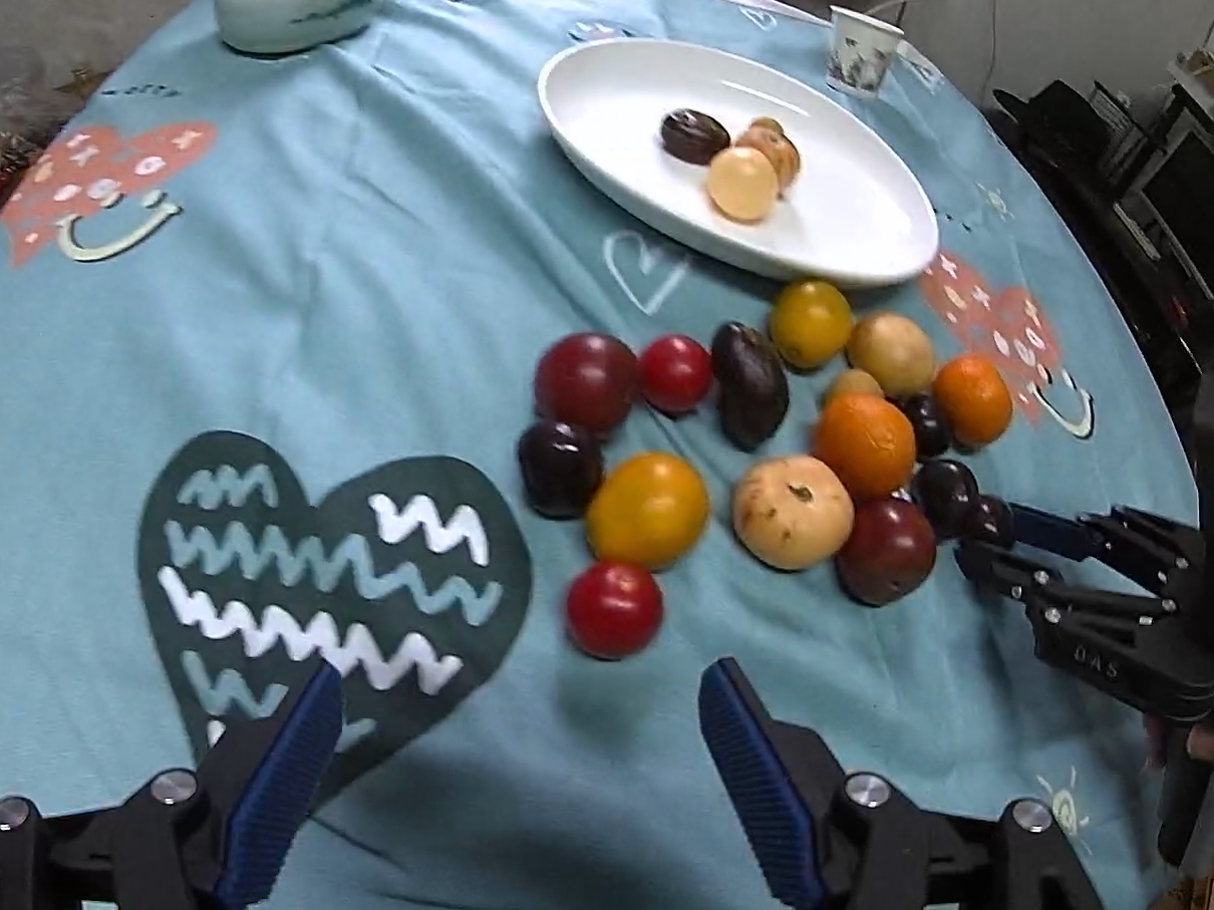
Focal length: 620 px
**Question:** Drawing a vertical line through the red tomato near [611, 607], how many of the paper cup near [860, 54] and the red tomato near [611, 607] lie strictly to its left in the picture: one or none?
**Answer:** None.

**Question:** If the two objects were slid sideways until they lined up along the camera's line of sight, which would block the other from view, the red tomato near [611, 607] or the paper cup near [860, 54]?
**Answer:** The red tomato.

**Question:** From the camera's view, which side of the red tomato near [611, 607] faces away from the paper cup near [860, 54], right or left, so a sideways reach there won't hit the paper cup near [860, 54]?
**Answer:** Left.

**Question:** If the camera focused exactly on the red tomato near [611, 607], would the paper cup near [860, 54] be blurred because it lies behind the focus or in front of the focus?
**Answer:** Behind the focus.

